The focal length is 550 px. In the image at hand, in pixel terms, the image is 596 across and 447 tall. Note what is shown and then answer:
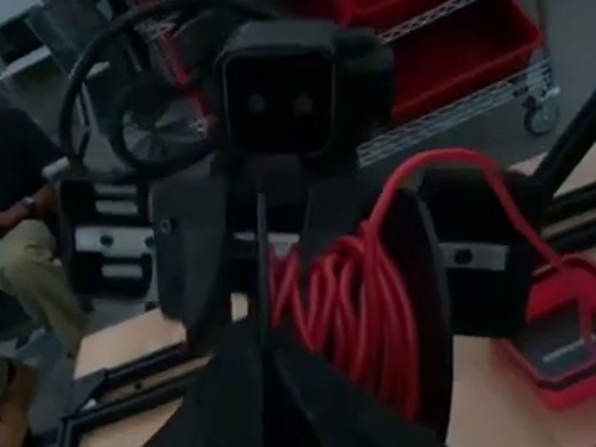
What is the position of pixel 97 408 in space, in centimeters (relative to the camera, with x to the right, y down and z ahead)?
(-24.4, 22.5, 62.8)

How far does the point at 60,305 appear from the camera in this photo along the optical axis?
143.2 cm

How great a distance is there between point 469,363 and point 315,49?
16.45 inches

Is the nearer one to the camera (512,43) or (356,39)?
(356,39)

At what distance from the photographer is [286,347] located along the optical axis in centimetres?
9.3

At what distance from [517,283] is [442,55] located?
1.937 m

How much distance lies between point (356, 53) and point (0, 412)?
185.9 cm

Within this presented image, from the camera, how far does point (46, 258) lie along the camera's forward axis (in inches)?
55.08

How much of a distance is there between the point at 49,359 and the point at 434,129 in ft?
5.284

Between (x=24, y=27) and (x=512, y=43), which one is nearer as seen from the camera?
(x=512, y=43)

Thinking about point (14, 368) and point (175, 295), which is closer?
point (175, 295)

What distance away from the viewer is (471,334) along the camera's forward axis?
213 mm

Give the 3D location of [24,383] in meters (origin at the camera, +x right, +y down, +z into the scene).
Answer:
(-0.903, 0.528, 1.677)

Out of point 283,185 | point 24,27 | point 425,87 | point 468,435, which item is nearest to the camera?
point 283,185

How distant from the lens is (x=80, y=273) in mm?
227

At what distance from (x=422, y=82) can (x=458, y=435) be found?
5.412ft

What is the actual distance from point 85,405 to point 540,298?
0.519 m

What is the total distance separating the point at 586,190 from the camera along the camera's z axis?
64.9 cm

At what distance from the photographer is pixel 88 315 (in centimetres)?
156.1

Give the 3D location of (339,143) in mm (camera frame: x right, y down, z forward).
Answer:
(16, -32, 229)

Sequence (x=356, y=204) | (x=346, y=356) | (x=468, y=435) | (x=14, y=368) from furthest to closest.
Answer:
(x=14, y=368), (x=468, y=435), (x=356, y=204), (x=346, y=356)

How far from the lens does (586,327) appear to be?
1.709 ft

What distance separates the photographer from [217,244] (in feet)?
0.593
